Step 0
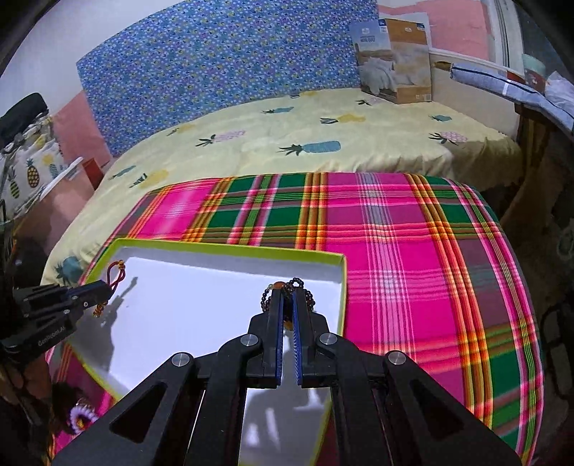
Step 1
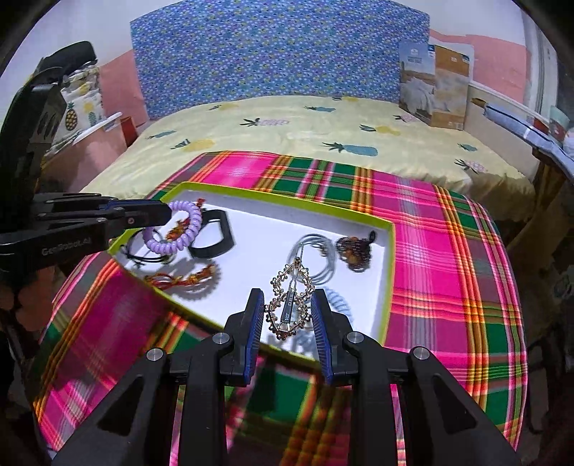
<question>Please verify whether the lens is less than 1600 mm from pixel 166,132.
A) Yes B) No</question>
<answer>A</answer>
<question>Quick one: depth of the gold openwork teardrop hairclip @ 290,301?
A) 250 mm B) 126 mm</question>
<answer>B</answer>
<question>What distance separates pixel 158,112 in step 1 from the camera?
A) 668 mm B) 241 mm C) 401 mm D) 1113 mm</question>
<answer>D</answer>
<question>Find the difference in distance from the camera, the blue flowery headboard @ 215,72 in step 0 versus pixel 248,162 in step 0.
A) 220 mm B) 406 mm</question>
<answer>B</answer>
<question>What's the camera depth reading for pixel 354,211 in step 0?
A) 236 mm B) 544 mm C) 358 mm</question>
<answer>A</answer>
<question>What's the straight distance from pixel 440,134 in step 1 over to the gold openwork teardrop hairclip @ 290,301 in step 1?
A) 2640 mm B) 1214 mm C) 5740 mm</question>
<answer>B</answer>
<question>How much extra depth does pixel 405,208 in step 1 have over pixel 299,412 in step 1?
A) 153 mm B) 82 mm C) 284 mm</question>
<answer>A</answer>
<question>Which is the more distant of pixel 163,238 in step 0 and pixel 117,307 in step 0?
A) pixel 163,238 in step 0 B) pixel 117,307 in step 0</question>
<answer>A</answer>
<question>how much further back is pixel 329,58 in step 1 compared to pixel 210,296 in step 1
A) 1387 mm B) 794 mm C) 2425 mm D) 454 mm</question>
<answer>B</answer>
